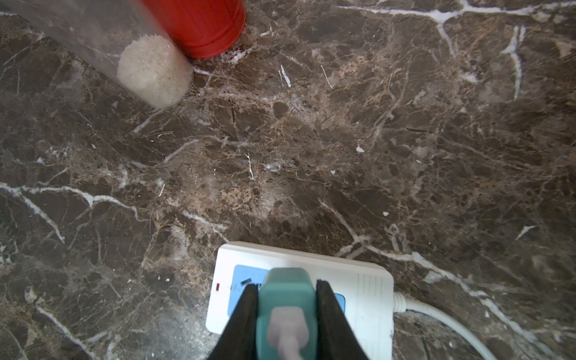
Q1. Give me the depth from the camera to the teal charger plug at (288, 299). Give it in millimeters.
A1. 82 mm

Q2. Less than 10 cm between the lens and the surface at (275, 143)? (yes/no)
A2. no

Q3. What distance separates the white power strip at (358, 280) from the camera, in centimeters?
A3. 14 cm

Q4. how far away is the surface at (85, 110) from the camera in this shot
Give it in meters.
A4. 0.24 m

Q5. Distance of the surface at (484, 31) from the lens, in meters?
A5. 0.19 m

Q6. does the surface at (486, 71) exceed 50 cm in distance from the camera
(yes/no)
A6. no

